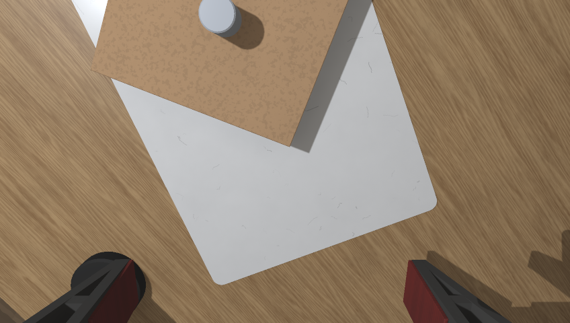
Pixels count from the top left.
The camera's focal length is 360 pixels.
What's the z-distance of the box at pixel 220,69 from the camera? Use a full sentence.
Looking through the camera, the box at pixel 220,69 is about 14.8 in away.
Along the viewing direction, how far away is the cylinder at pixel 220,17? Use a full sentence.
Judging by eye, the cylinder at pixel 220,17 is 12.8 in from the camera.
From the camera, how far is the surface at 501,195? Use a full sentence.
Along the camera's viewing axis, the surface at 501,195 is 17.6 in out.
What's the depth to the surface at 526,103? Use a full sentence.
The surface at 526,103 lies at roughly 16.5 in from the camera.
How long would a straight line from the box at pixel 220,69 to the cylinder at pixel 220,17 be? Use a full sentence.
The vector from the box at pixel 220,69 to the cylinder at pixel 220,17 has a length of 2.4 in.
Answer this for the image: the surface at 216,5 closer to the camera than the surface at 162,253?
Yes.
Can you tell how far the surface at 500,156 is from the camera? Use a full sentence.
The z-distance from the camera to the surface at 500,156 is 17.1 in.
